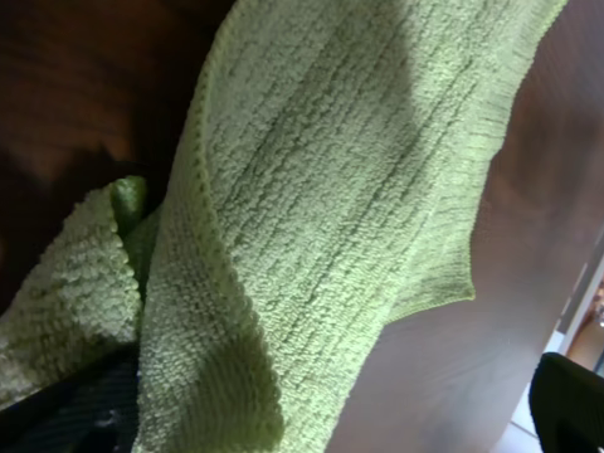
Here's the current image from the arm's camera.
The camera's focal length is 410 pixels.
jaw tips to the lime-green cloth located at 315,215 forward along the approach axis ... 4.2 cm
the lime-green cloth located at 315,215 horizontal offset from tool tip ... 0.5 cm to the left
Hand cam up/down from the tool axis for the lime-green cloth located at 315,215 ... Up
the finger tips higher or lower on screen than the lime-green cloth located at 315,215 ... Lower
